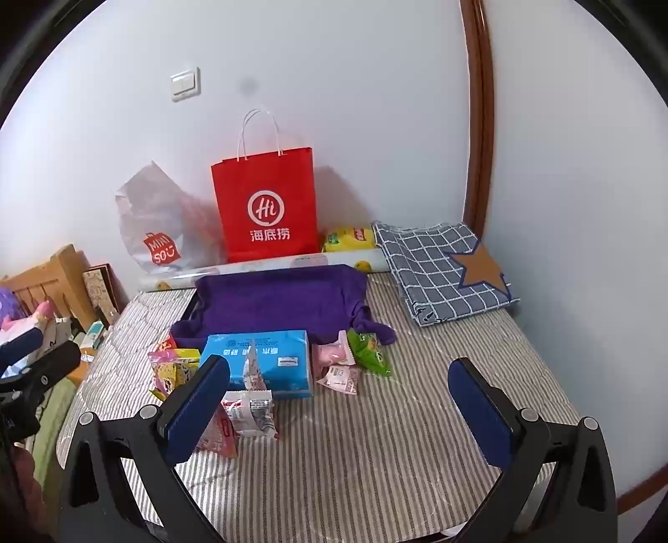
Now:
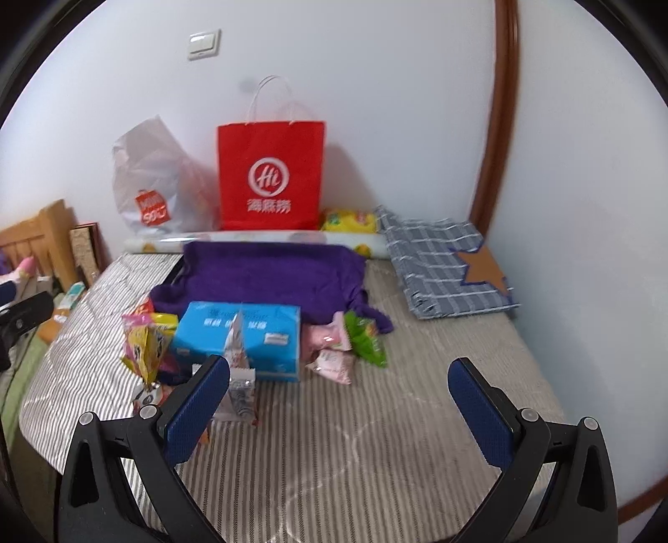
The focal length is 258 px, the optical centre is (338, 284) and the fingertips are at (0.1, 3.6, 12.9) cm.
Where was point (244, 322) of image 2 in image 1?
[258, 350]
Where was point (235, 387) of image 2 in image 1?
[256, 407]
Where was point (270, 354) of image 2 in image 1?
[283, 375]
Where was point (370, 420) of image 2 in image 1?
[377, 425]
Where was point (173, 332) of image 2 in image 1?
[197, 364]
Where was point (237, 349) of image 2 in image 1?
[254, 374]
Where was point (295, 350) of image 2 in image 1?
[305, 370]
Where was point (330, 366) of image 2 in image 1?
[338, 379]
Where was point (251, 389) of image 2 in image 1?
[269, 407]
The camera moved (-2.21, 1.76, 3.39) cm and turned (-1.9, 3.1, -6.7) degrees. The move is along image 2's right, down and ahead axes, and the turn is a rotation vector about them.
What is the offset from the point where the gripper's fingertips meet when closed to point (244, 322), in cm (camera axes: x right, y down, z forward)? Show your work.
Match in image 1: (258, 350)
Lens distortion: small
With the camera's turn undone = (258, 350) rotated by (1.9, -3.1, 6.7) degrees = (236, 331)
Parallax in y = 331 − 322 = 9 px, too small to triangulate
Estimated depth ≈ 29.0 cm
Right of the camera ≈ -11.2 cm
Down from the camera ≈ 4.5 cm
From the fingertips = (right, down, depth) − fingertips = (-11.2, 4.5, 29.0) − (0.1, 3.6, 12.9) = (-11.3, 0.9, 16.1) cm
Between the fingers? no
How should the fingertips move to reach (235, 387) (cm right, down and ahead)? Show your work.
Match in image 1: (256, 407)
Lens distortion: too large to triangulate
Estimated depth ≈ 22.1 cm
Right of the camera ≈ -10.0 cm
Down from the camera ≈ 10.0 cm
From the fingertips = (right, down, depth) − fingertips = (-10.0, 10.0, 22.1) − (0.1, 3.6, 12.9) = (-10.1, 6.4, 9.2) cm
Between the fingers? no
